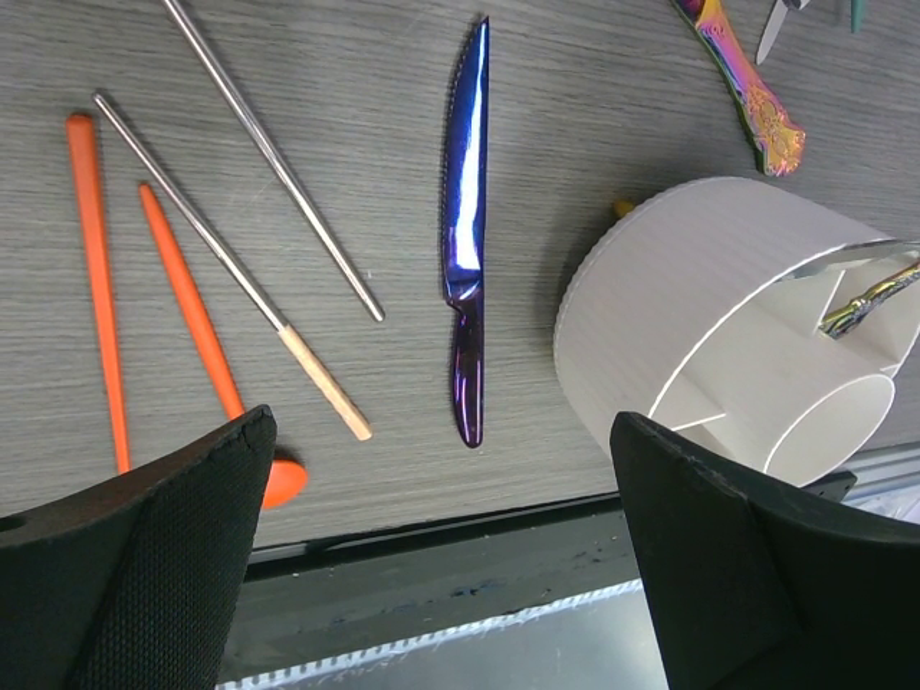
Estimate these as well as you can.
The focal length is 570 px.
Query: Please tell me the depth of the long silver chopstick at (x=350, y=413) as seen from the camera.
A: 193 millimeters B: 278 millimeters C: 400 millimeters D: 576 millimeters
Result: B: 278 millimeters
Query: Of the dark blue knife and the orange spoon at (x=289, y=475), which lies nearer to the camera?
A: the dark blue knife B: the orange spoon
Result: A: the dark blue knife
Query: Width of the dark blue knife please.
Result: 18 millimeters.
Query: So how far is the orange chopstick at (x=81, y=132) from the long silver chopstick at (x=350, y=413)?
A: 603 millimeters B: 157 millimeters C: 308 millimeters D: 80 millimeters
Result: B: 157 millimeters
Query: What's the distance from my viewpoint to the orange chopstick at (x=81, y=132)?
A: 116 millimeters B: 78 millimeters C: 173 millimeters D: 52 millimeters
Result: C: 173 millimeters
